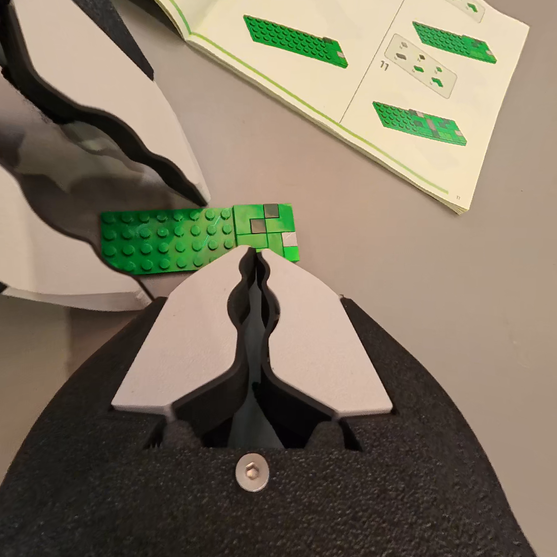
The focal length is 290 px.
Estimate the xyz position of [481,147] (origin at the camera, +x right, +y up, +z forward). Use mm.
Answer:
(136, 89, 208)

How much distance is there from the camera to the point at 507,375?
18.7 cm

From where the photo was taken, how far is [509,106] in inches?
8.86

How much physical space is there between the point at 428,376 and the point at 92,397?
0.258 ft

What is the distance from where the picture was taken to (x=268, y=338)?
8.1 centimetres

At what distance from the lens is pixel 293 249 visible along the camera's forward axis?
0.505ft

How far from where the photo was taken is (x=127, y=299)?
0.114 metres

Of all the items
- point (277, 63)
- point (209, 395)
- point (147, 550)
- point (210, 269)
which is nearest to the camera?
point (147, 550)

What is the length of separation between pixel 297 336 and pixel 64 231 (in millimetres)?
85

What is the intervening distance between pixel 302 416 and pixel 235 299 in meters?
0.042

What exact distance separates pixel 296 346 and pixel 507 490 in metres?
0.183

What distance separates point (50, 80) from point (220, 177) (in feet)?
0.276

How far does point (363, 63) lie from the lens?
192 millimetres

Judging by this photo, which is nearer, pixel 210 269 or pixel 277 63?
pixel 210 269

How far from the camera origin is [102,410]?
0.060m

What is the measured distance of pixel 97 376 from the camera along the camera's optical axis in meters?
0.066

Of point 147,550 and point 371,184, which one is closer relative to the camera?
point 147,550

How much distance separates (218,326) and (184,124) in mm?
127

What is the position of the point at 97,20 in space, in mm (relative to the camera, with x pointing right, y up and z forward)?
(-58, 82, 86)

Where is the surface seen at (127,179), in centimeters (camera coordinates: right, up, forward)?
(-7.9, 5.1, 14.1)

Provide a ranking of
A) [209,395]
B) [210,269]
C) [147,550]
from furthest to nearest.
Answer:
[210,269], [209,395], [147,550]

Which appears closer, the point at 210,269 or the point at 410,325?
the point at 210,269

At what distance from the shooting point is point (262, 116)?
168 mm
